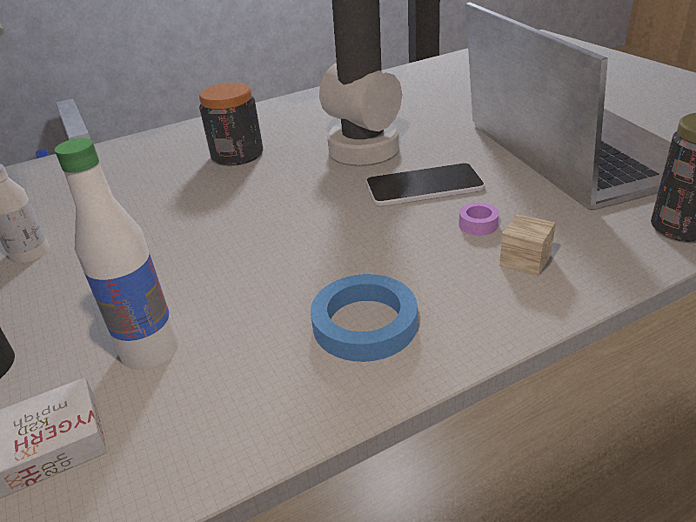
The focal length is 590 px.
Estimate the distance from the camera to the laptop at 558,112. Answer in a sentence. From the lens, the laptop at 558,112 is about 762 mm away.
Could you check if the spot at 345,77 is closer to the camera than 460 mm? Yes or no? No.
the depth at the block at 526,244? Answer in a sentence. The block at 526,244 lies at roughly 657 mm from the camera.
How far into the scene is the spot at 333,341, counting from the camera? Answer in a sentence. In this image, the depth of the spot at 333,341 is roughly 581 mm.
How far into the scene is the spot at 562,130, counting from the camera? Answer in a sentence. The depth at the spot at 562,130 is 766 mm.
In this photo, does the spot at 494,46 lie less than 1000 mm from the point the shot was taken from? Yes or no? Yes.
